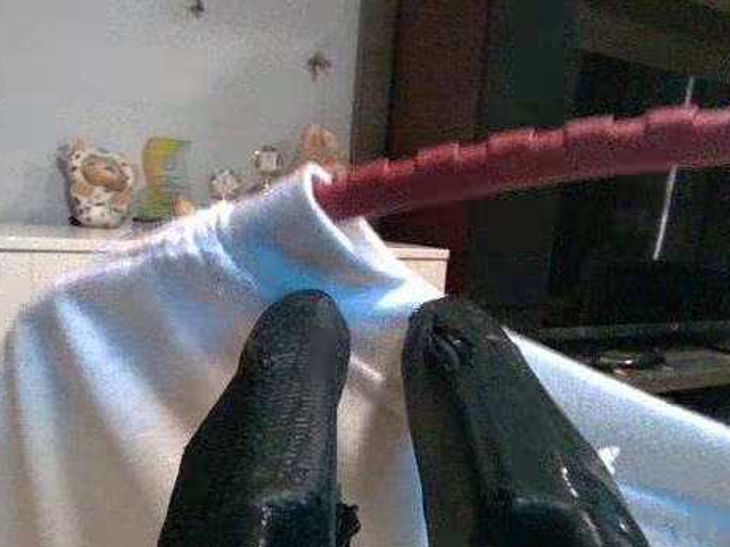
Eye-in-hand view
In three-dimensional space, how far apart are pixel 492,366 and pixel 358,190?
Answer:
3.4cm
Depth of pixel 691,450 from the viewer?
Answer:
10.0cm
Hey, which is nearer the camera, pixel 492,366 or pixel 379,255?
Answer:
pixel 492,366
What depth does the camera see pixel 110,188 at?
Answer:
109.1cm
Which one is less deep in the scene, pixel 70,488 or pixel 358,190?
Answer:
pixel 358,190
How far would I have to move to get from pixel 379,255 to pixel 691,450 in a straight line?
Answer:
5.5cm
